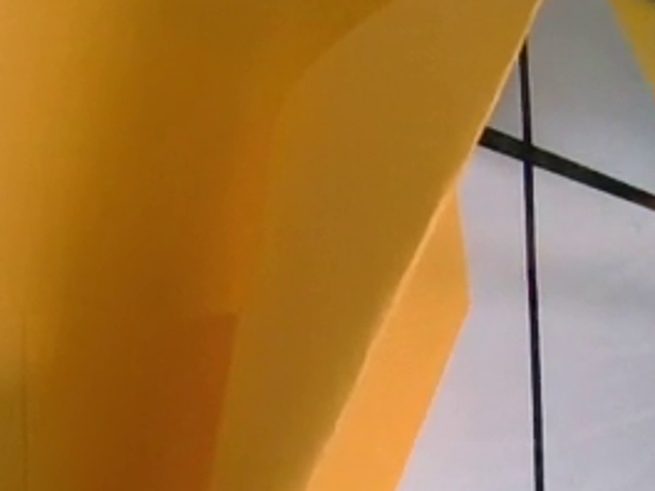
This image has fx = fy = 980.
Q: At what distance from the camera does the spot at (611, 353) appear?
A: Around 8.7 inches
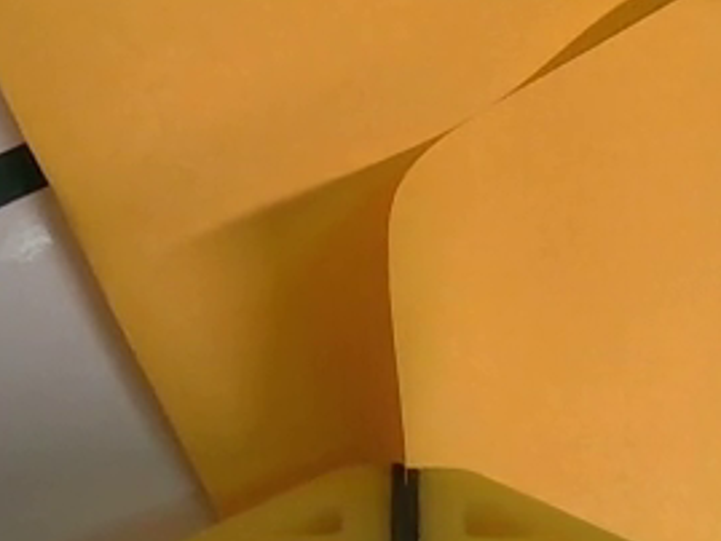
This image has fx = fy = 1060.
Q: At what distance from the camera does the spot at (188, 496) appear?
A: Around 3.7 inches
